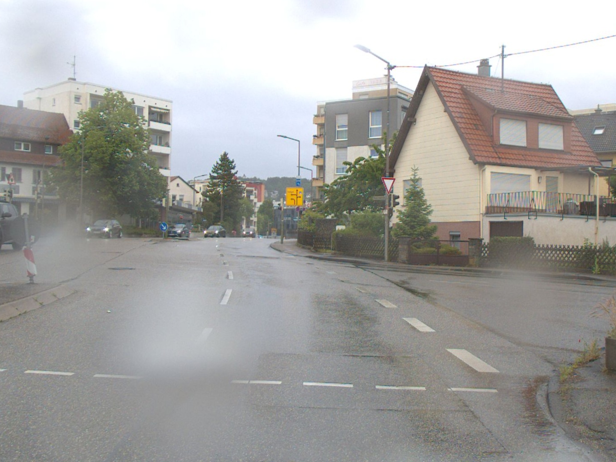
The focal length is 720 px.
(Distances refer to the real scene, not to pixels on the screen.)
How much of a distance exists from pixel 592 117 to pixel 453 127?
29.1 meters

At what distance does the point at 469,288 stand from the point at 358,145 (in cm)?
4643

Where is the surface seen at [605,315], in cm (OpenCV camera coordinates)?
(335, 91, 797)

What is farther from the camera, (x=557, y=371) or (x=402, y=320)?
(x=402, y=320)

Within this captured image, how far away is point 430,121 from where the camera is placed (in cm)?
3593

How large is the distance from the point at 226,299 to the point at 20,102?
74.9 m

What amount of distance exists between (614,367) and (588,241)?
2550cm

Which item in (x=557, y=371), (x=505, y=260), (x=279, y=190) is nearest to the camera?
(x=557, y=371)

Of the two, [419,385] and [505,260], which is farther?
[505,260]

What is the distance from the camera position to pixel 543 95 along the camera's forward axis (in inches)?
1511

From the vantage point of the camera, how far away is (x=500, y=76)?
3760 cm

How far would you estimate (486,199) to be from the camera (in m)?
32.3

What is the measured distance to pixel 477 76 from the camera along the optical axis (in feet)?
120

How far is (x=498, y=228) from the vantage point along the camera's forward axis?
31726 millimetres

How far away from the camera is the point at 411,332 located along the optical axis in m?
10.7

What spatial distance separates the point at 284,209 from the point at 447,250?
32527mm

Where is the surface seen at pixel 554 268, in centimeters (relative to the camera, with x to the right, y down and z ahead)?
(911, 132, 2631)

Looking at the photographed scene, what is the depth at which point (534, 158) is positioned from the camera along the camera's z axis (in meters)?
33.9

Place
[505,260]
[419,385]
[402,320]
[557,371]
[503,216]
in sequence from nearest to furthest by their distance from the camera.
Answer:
[419,385]
[557,371]
[402,320]
[505,260]
[503,216]

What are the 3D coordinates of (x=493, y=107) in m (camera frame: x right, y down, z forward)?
(8.63, -5.48, 33.27)

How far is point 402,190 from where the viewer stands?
38135mm

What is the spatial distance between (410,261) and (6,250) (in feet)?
63.8

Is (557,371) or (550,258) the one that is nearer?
(557,371)
